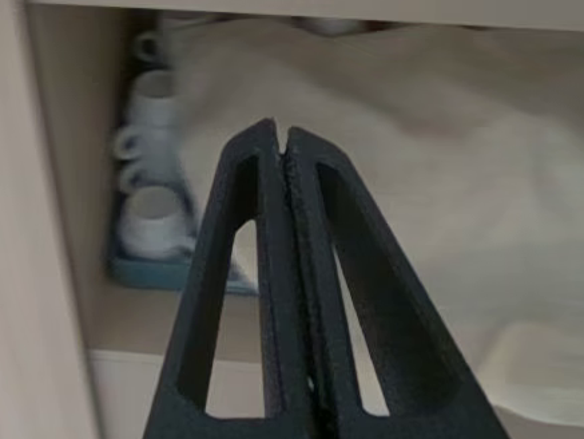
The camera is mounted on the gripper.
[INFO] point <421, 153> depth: 81.4 centimetres.
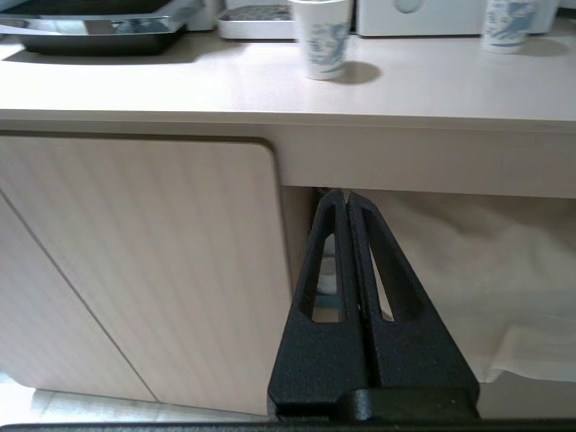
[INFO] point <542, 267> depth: 65.2 centimetres.
